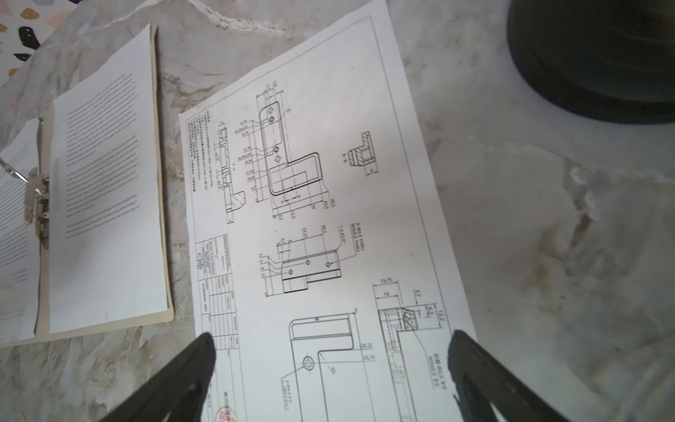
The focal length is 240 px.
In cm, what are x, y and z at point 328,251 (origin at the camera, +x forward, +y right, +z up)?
(16.1, -0.3, -2.7)

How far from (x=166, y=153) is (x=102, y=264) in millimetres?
140

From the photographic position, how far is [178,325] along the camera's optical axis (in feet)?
0.68

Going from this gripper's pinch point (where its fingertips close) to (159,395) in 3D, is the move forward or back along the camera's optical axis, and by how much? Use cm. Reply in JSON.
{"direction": "back", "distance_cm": 3.0}

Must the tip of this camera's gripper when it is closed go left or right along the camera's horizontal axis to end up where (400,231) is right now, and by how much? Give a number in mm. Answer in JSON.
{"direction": "right", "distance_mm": 42}

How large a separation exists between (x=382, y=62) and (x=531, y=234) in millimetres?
130

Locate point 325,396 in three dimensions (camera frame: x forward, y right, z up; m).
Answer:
(0.152, -0.005, -0.113)

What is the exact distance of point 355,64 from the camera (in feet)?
0.54

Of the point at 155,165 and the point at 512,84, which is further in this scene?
the point at 155,165

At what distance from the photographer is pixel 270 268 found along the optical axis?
0.581 feet

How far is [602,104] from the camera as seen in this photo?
10.6 cm

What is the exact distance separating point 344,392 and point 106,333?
26.6 cm

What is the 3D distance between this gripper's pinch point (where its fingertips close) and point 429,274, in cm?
7.2

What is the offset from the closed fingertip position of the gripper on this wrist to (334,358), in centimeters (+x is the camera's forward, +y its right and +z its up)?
(5.8, 0.2, -4.0)

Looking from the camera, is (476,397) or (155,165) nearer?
(476,397)

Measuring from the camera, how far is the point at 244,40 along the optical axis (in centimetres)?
21.1

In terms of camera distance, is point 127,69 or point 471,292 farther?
point 127,69

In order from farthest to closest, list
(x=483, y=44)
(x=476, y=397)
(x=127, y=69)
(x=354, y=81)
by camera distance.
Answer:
(x=127, y=69) → (x=354, y=81) → (x=483, y=44) → (x=476, y=397)

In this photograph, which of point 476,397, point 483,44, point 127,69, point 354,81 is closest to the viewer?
point 476,397

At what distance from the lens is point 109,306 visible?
9.68 inches

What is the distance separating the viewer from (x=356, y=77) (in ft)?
0.54

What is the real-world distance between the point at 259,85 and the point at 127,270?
8.61 inches

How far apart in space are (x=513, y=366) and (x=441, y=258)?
0.188ft

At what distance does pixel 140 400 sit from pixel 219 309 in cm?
13.9

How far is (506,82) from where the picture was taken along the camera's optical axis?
130mm

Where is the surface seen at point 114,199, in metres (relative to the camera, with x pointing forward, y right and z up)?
(0.263, -0.243, 0.010)

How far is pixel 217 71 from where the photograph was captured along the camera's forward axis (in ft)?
0.72
